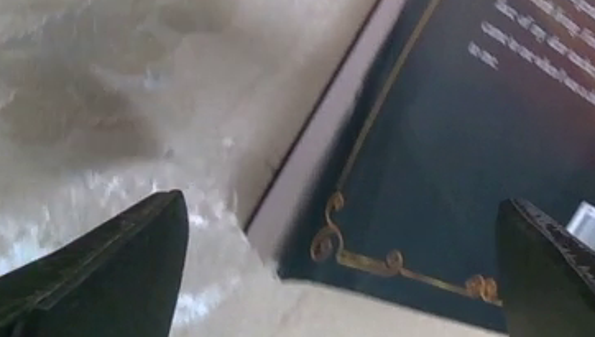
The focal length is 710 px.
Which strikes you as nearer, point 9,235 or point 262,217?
point 9,235

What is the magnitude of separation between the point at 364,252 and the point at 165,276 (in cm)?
6.2

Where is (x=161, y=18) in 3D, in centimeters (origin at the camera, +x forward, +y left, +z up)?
(15.6, 2.9, 3.3)

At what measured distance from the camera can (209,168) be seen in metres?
0.175

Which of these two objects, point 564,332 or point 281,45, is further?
point 281,45

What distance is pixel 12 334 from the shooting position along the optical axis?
84 mm

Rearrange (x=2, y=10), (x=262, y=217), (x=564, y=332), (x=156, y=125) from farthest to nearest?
(x=262, y=217) → (x=156, y=125) → (x=2, y=10) → (x=564, y=332)

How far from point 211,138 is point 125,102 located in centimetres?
2.2

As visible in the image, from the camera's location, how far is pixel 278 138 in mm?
178

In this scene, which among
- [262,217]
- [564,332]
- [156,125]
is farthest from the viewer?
[262,217]

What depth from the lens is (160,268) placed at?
0.440ft

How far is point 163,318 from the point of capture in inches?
5.47

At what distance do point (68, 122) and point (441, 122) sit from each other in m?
0.088

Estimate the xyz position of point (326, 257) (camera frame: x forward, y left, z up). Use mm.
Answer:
(178, -8, -21)

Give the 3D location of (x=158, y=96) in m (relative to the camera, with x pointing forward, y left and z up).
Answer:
(0.163, 0.031, 0.017)

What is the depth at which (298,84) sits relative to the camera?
17.3 cm

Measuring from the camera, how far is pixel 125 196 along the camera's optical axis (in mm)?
171

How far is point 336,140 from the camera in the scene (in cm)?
16.6

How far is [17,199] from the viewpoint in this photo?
163 millimetres

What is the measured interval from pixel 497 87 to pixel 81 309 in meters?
0.119

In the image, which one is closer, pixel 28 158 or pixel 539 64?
pixel 28 158

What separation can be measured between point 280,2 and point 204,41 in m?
0.020

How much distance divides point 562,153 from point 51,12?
139 mm
